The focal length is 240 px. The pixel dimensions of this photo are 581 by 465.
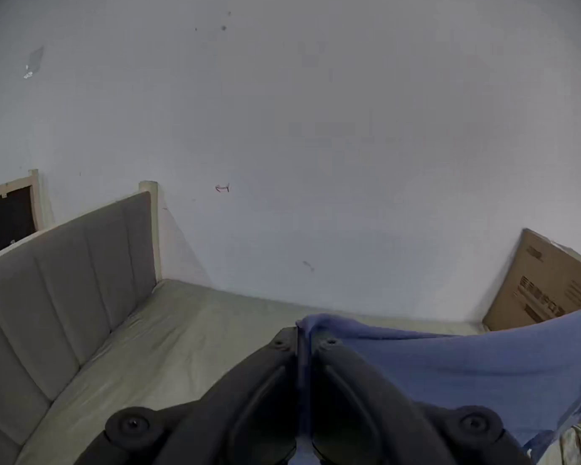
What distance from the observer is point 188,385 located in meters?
0.479

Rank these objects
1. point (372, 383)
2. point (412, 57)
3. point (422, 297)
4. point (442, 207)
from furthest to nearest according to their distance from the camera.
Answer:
point (422, 297) > point (442, 207) > point (412, 57) > point (372, 383)

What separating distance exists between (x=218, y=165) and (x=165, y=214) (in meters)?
0.280

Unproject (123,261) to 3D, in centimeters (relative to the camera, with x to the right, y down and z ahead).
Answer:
(-51.4, 8.8, 61.8)

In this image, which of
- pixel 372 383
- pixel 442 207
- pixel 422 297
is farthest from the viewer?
pixel 422 297

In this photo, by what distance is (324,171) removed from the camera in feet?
2.371

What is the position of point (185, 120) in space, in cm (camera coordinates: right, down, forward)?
(-35.0, -36.9, 69.1)

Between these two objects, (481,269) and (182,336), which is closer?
(182,336)

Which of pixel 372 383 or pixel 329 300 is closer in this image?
pixel 372 383

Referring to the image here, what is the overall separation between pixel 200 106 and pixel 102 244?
51.2 cm

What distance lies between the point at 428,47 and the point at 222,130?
0.739 metres

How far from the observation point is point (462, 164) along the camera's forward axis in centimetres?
66.6

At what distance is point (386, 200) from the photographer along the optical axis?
0.737 m

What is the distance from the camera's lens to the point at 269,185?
751 mm

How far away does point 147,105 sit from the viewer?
675mm

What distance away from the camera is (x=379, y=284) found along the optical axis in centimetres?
84.5

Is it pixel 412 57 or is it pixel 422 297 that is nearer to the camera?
pixel 412 57

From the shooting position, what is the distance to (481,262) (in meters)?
0.785

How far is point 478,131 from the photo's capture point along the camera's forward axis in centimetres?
61.6

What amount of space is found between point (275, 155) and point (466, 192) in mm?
685

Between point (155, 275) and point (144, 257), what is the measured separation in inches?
4.67

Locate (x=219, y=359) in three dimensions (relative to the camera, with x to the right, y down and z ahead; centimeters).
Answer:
(-19.7, 34.7, 58.5)

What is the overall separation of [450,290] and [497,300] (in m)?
0.319
